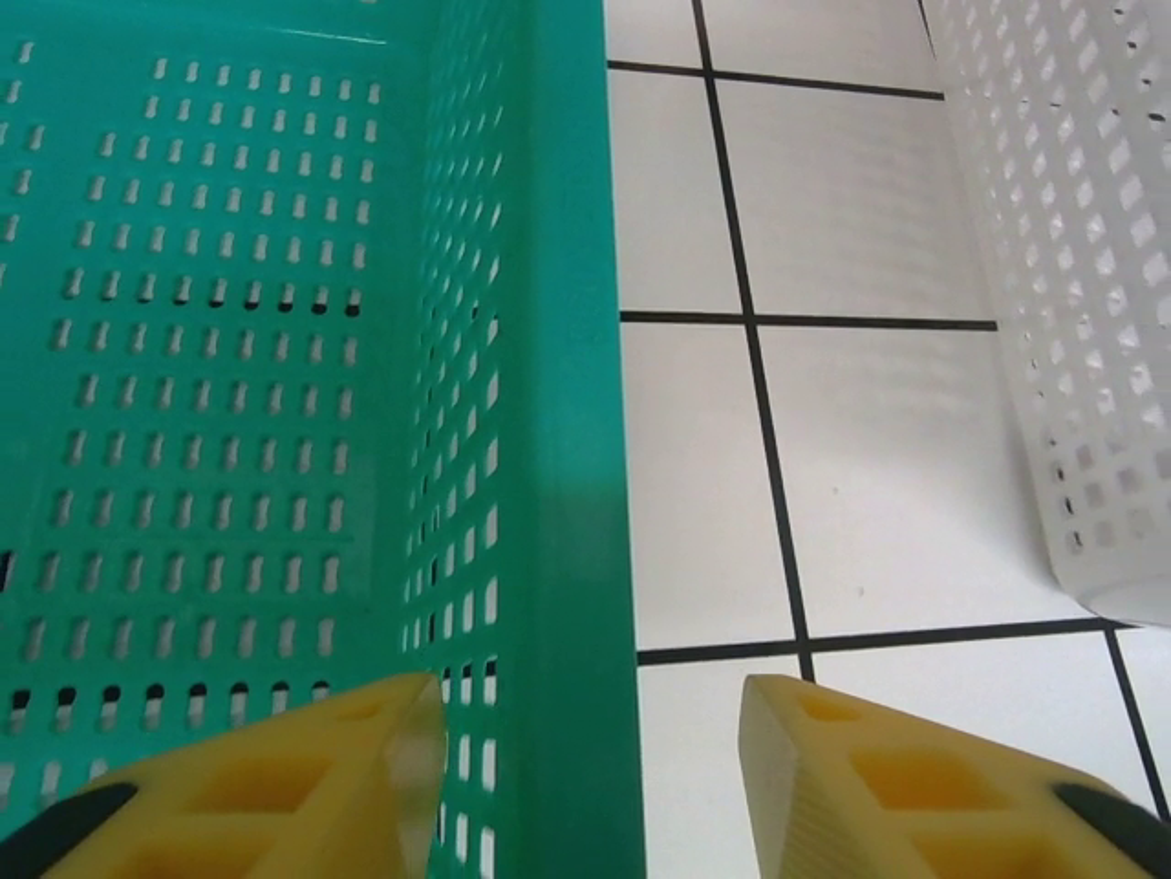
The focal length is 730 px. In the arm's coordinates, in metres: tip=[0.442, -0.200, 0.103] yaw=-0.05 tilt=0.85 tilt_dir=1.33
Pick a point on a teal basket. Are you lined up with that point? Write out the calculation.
Teal basket: at (568, 365)
Spot straight below the gripper: (592, 707)
Offset right in the picture ≈ -0.006 m
Offset up in the picture ≈ 0.042 m
Picture right, in the arm's axes = (cos(yaw), sin(yaw)) = (cos(-0.05), sin(-0.05)) = (0.999, -0.050)
Picture up, in the arm's axes = (-sin(yaw), cos(yaw)) = (0.050, 0.999)
Move = offset right · picture right + offset up · picture up = -0.006 · (0.999, -0.050) + 0.042 · (0.050, 0.999) = (-0.004, 0.042) m
New position = tip + move = (0.442, -0.200) + (-0.004, 0.042) = (0.438, -0.158) m
Length of the move = √((-0.004)² + 0.042²) = 0.042 m
Lined up (within 0.02 m)? 0.042 ≥ 0.02, so no
